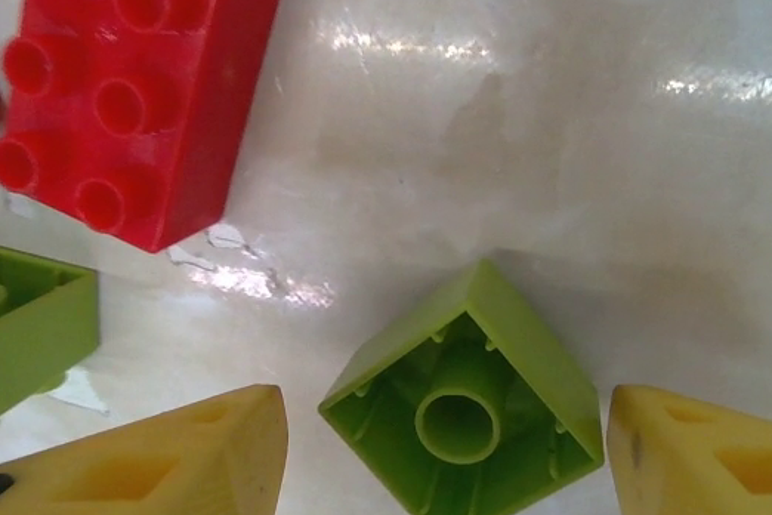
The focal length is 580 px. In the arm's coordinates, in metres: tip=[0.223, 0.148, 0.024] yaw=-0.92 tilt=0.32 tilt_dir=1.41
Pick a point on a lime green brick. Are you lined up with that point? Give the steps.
Lime green brick: pixel (438, 428)
Going straight down, the gripper lands at: (447, 414)
Offset right in the picture ~ -0.001 m
Offset up in the picture ~ -0.001 m
Picture right, in the arm's axes = (cos(yaw), sin(yaw)) = (cos(-0.92), sin(-0.92)) = (0.606, -0.796)
Picture up, in the arm's axes = (-sin(yaw), cos(yaw)) = (0.796, 0.606)
Move = offset right * picture right + offset up * picture up = -0.001 * (0.606, -0.796) + (-0.001) * (0.796, 0.606) = (-0.001, 0.000) m
Target = tip + move = (0.223, 0.148) + (-0.001, 0.000) = (0.222, 0.148) m
Length of the move = sqrt((-0.001)**2 + 0.000**2) = 0.001 m
Lined up (within 0.02 m)? 0.001 < 0.02, so yes
